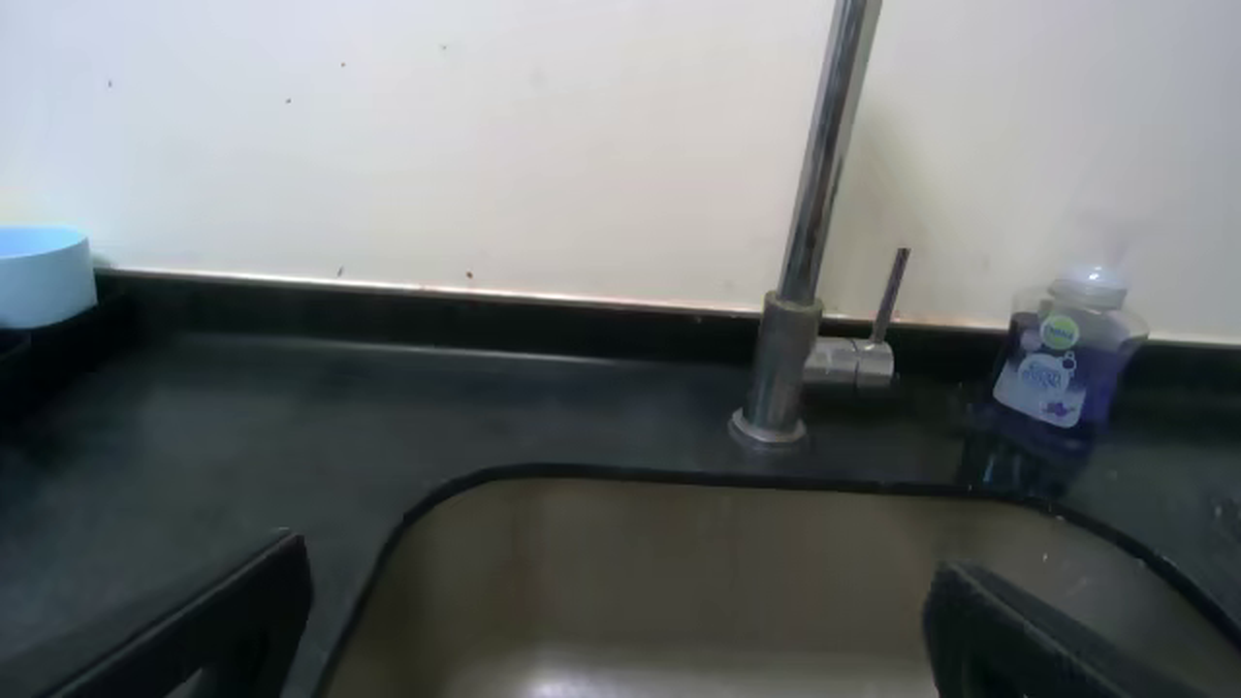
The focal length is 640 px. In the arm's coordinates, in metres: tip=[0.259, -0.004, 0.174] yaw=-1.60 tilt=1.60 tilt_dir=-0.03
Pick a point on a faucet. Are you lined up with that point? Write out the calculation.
Faucet: at (799, 357)
Spot straight below the gripper: below the picture
Offset right in the picture ≈ 0.113 m
Offset up in the picture ≈ 0.284 m
Picture right, in the arm's axes = (cos(yaw), sin(yaw)) = (cos(-1.60), sin(-1.60)) = (-0.029, -1.000)
Picture up, in the arm's axes = (-sin(yaw), cos(yaw)) = (1.000, -0.029)
Move = offset right * picture right + offset up * picture up = 0.113 * (-0.029, -1.000) + 0.284 * (1.000, -0.029) = (0.281, -0.121) m
Target = tip + move = (0.259, -0.004) + (0.281, -0.121) = (0.540, -0.125) m
Length of the move = sqrt(0.281^2 + (-0.121)^2) = 0.306 m
Lined up (within 0.02 m)? 0.306 >= 0.02, so no
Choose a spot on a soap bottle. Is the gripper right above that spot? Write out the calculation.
Soap bottle: at (1075, 332)
Spot straight below the gripper: below the picture
Offset right in the picture ≈ 0.304 m
Offset up in the picture ≈ 0.317 m
Picture right, in the arm's axes = (cos(yaw), sin(yaw)) = (cos(-1.60), sin(-1.60)) = (-0.029, -1.000)
Picture up, in the arm's axes = (-sin(yaw), cos(yaw)) = (1.000, -0.029)
Move = offset right * picture right + offset up * picture up = 0.304 * (-0.029, -1.000) + 0.317 * (1.000, -0.029) = (0.308, -0.313) m
Target = tip + move = (0.259, -0.004) + (0.308, -0.313) = (0.567, -0.317) m
Length of the move = sqrt(0.308^2 + (-0.313)^2) = 0.439 m
Lined up (within 0.02 m)? 0.439 >= 0.02, so no
